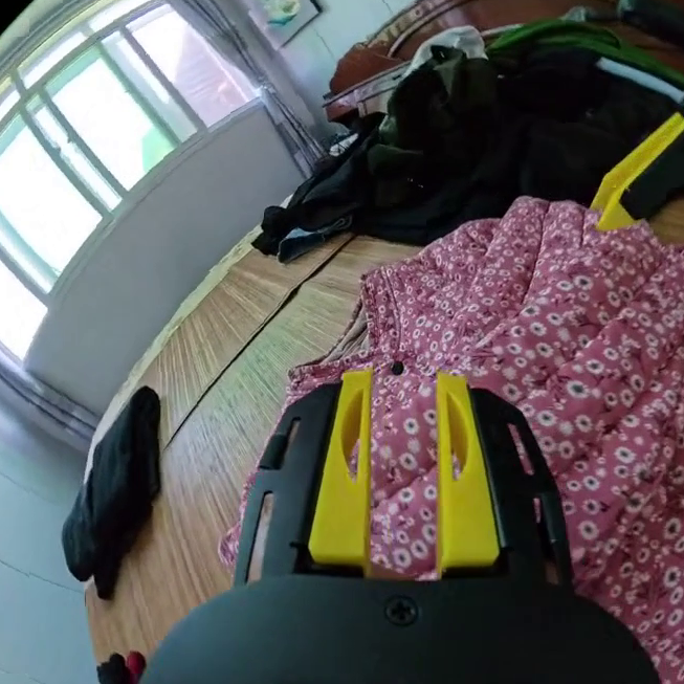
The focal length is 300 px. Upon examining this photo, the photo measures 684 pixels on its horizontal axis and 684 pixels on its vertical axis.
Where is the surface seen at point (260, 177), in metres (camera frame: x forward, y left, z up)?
(2.052, 0.650, 1.234)

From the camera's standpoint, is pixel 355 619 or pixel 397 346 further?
pixel 397 346

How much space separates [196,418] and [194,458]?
10.5 cm

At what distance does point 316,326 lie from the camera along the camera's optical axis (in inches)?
21.27

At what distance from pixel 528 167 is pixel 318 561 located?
55.9 centimetres

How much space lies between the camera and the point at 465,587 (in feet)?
0.13

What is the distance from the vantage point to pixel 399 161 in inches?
22.71

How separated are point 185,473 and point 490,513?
1.976 feet

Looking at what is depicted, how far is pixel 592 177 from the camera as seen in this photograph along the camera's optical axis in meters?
0.30

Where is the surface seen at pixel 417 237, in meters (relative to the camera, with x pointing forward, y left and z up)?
(0.539, -0.138, 0.204)

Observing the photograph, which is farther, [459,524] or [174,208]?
[174,208]

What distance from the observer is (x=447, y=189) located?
52.9 centimetres

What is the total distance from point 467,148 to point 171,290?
2056 millimetres

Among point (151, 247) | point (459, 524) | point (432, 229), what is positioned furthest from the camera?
point (151, 247)

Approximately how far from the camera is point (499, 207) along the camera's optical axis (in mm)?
433

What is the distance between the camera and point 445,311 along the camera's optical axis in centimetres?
33.6

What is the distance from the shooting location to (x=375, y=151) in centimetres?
64.3

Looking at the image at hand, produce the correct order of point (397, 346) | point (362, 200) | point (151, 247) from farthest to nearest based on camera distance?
point (151, 247), point (362, 200), point (397, 346)

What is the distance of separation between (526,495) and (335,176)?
82.3 cm

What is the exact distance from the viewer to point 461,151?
467 mm

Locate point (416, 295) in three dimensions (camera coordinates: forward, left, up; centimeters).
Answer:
(37.5, -9.5, 6.2)

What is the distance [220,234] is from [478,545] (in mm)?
2331

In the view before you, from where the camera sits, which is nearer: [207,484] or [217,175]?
[207,484]
